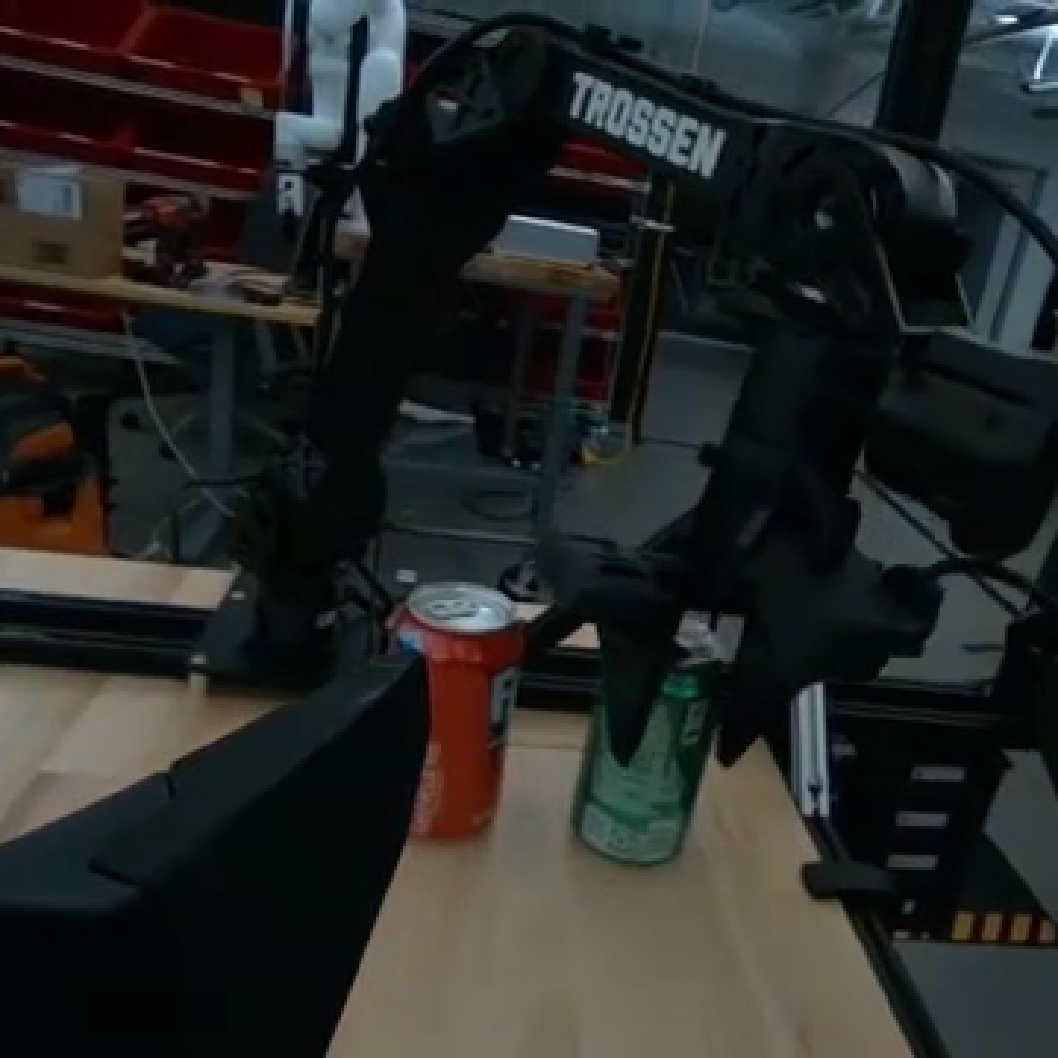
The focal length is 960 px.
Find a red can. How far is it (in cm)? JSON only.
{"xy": [459, 621], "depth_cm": 46.4}
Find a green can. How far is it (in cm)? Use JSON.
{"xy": [636, 794], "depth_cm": 48.5}
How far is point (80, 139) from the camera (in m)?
3.801
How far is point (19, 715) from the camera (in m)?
0.601
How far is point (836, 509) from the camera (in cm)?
39.1
